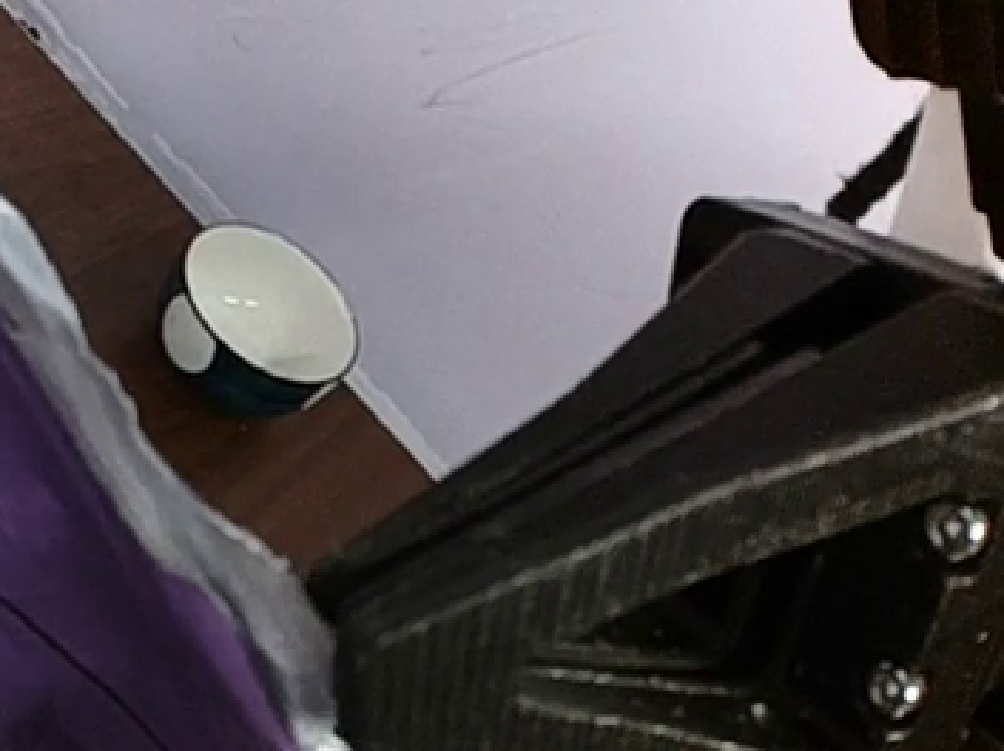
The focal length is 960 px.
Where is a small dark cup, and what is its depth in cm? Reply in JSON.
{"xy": [260, 328], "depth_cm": 52.0}
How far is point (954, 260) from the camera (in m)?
0.114
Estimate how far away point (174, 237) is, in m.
0.585
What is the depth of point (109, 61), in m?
0.654
